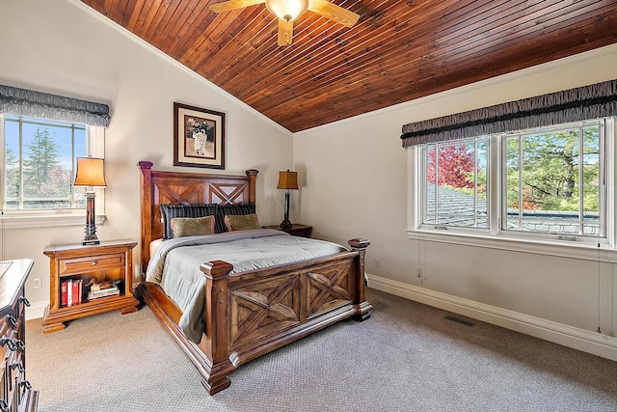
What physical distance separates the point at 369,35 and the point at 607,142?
2.13 meters

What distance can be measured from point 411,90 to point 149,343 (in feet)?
11.9

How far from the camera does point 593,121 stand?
2.37m

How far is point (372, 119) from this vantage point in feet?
12.7

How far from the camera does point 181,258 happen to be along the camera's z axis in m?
2.53

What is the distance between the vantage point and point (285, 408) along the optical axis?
1.72 meters

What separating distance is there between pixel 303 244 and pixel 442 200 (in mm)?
1740

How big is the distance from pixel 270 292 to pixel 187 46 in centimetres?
308

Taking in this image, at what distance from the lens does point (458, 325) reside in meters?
2.83

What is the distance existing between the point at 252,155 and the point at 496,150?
3288 mm

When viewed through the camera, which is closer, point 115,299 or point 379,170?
point 115,299

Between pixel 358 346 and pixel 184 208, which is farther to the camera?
pixel 184 208

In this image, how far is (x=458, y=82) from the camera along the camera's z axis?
2994 mm

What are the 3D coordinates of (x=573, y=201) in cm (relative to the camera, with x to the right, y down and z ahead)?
(231, -4, 252)

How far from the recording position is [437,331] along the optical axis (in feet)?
8.87

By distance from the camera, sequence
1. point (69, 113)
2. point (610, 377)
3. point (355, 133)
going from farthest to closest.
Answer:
1. point (355, 133)
2. point (69, 113)
3. point (610, 377)

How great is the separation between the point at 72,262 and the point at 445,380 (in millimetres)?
3407

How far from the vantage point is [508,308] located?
2.80m

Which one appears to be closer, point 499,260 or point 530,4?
point 530,4

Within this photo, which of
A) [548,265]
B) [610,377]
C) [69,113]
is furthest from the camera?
[69,113]

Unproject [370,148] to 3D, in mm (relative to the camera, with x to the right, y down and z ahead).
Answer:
(843, -784, 3912)

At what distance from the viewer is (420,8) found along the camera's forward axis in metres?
2.24

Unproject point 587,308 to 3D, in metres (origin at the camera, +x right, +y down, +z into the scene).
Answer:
(2.31, 0.84, 2.38)
